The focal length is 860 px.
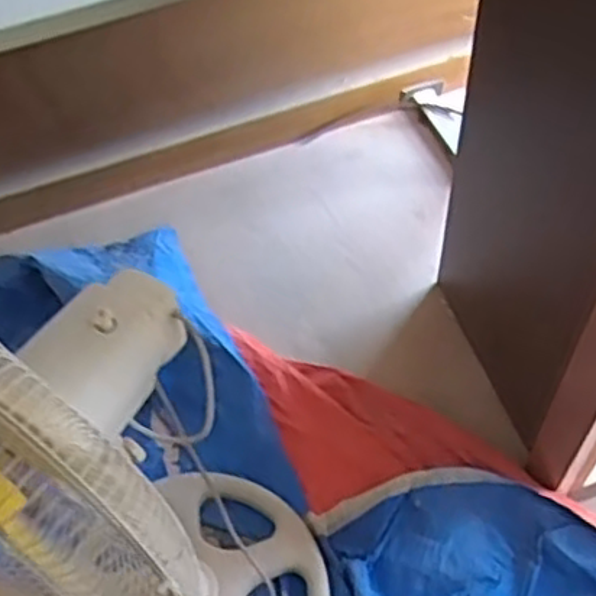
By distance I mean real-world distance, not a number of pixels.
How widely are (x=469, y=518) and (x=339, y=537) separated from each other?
20.7cm

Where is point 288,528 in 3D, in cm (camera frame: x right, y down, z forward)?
(-1.5, 37.0, 138.3)

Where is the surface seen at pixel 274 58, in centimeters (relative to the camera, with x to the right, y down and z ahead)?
(-4.6, -46.2, 166.7)

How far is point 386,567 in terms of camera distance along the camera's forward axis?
132.9cm

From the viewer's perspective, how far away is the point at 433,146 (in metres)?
1.876

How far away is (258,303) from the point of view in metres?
1.712

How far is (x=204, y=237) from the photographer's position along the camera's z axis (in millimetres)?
1751

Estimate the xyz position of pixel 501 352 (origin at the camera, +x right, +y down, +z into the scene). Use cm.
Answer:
(39.6, 10.5, 167.4)

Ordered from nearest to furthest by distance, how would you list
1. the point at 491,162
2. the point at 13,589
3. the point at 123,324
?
the point at 13,589 → the point at 123,324 → the point at 491,162

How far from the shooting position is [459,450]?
1447 mm

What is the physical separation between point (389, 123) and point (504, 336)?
54.6 cm

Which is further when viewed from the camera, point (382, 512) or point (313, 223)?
point (313, 223)

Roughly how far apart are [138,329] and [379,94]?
1.224 metres

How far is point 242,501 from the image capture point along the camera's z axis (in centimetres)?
140.3

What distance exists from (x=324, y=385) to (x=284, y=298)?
0.266m

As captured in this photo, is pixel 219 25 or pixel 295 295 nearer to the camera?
pixel 219 25

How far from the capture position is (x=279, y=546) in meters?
1.369

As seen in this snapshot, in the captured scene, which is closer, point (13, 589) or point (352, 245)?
point (13, 589)

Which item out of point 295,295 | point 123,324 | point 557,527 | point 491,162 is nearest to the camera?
point 123,324

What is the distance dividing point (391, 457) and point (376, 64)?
84.1 cm

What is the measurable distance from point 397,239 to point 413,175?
6.02 inches

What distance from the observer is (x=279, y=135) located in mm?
1883

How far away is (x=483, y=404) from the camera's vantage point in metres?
1.567
